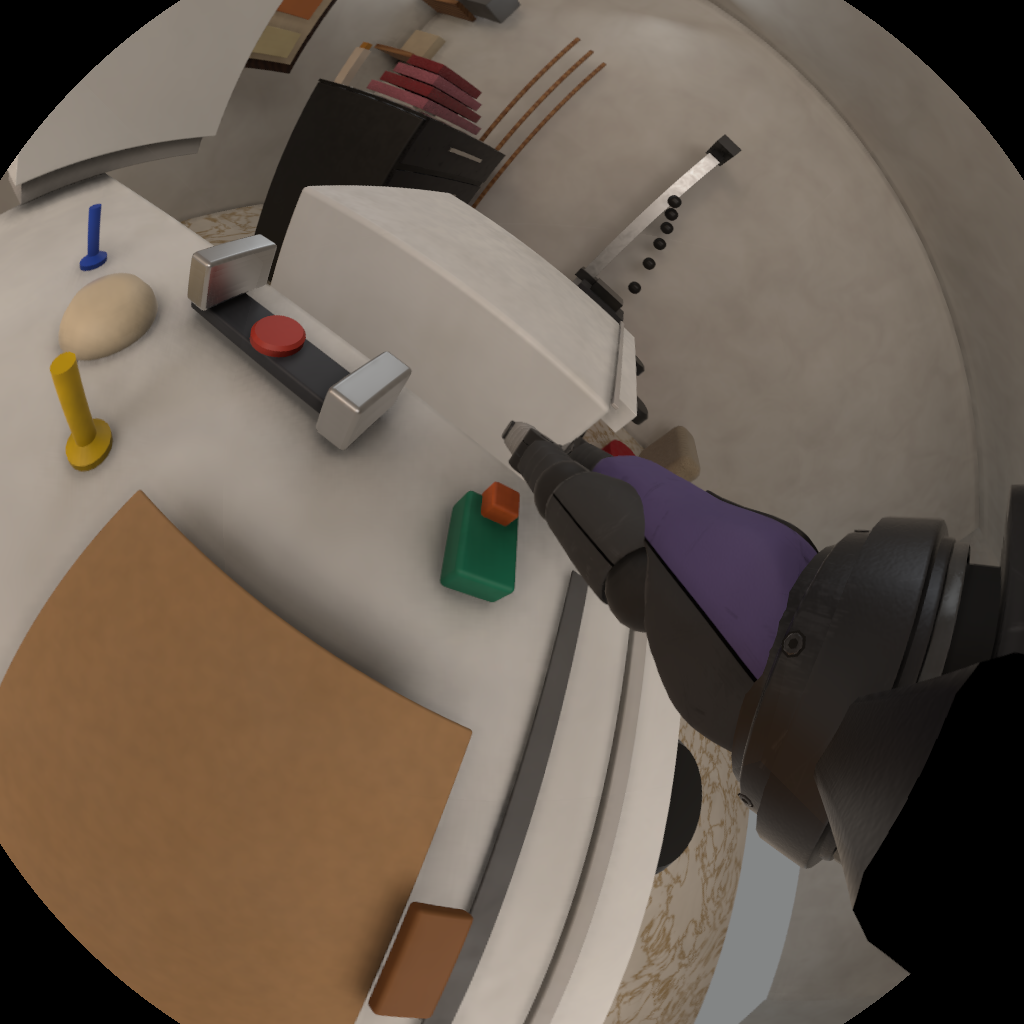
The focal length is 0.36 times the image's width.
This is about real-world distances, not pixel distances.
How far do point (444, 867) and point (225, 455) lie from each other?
0.656ft

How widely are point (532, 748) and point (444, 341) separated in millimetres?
586

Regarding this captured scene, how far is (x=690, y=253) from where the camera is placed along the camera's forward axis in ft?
5.687

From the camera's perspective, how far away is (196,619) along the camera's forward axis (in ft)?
0.243

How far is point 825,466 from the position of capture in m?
2.307

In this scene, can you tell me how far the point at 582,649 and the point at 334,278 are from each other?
2.274 feet

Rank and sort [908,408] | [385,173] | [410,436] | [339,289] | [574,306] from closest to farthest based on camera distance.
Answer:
[410,436]
[339,289]
[574,306]
[385,173]
[908,408]

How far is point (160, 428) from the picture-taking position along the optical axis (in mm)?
109

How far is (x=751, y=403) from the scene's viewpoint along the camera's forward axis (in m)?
2.257

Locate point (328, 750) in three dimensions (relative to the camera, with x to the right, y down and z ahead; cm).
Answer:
(-5.2, 6.8, 8.0)

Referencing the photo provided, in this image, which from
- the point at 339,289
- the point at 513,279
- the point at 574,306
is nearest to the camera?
the point at 339,289

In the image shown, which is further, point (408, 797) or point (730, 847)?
point (730, 847)

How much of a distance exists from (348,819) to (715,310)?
272.6 centimetres

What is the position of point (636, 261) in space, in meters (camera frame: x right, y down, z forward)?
(0.800, -1.610, 1.890)

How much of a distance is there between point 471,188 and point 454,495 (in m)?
2.143

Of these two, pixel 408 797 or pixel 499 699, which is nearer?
pixel 408 797

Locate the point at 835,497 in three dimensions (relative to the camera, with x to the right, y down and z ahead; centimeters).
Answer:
(294.3, -13.2, 243.4)

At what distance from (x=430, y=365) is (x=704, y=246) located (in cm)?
223.0

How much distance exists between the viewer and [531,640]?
18.5 centimetres

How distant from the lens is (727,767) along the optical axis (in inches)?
63.28

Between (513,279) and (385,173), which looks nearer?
(513,279)

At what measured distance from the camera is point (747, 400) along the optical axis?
7.397 feet

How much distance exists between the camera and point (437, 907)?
6.2 centimetres
